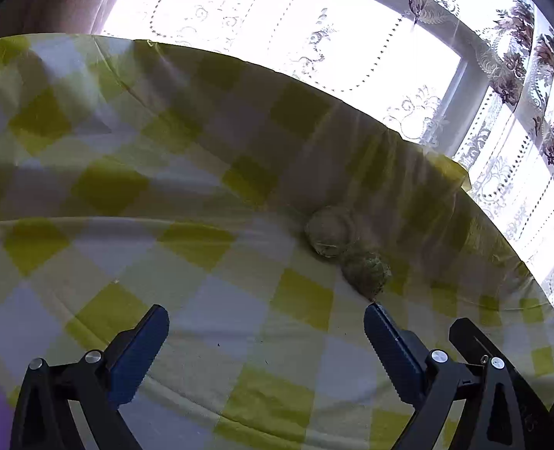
Q: Give the 3D distance separating the checked tablecloth near x=204, y=278 and the surface at x=160, y=356. In m, please.
A: 0.076 m
Q: Let me know the depth of the paler fruit near x=330, y=231. In m, please.
A: 0.268 m
Q: What's the range from the camera to the surface at x=236, y=177? In m, please.
A: 0.272 m
Q: Is the distance from the camera to the checked tablecloth near x=204, y=278 smaller than the distance from the camera to the surface at x=321, y=190? (Y/N)
A: Y
